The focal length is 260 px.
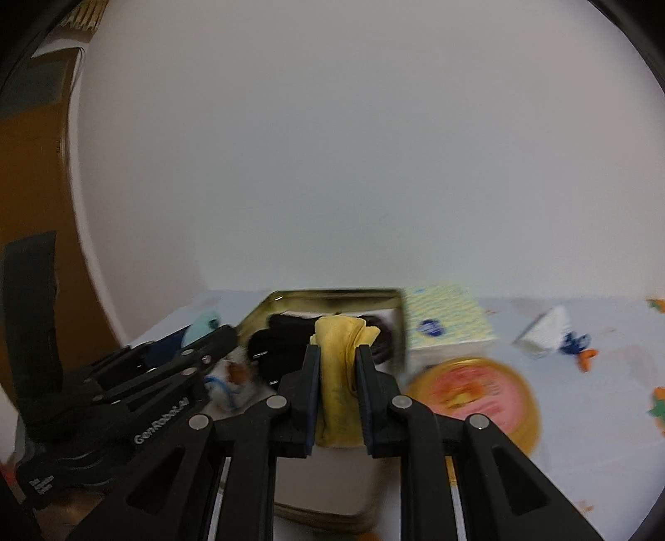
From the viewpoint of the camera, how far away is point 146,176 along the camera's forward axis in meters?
0.504

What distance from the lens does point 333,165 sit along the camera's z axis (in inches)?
14.17

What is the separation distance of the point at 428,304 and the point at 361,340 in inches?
7.33

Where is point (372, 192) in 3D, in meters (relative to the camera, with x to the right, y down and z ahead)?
(0.055, -0.141, 0.360)

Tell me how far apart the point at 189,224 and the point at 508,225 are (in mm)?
636

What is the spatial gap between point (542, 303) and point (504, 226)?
145 mm

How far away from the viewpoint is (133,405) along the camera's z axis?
0.264ft

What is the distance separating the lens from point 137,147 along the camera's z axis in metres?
0.474

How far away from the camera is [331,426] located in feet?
0.316

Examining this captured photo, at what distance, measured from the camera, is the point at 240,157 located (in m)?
0.403

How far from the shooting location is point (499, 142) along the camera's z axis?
256 mm

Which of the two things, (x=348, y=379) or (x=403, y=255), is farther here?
(x=403, y=255)

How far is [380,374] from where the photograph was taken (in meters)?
0.098

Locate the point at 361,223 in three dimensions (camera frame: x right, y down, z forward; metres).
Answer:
(0.041, -0.098, 0.388)

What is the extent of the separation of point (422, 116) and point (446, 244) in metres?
0.193

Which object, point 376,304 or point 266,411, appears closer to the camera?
point 266,411

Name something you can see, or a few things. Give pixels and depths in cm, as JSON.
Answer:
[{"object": "blue toy", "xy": [204, 327], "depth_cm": 17.2}, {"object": "folded yellow cloth", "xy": [339, 375], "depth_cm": 11.0}, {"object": "pink lid", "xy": [474, 391], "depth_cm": 15.7}, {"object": "tray", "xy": [333, 296], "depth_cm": 36.9}, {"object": "white folded cloth", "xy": [545, 329], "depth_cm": 22.9}, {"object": "yellow-patterned tissue box", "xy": [445, 329], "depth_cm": 23.4}]
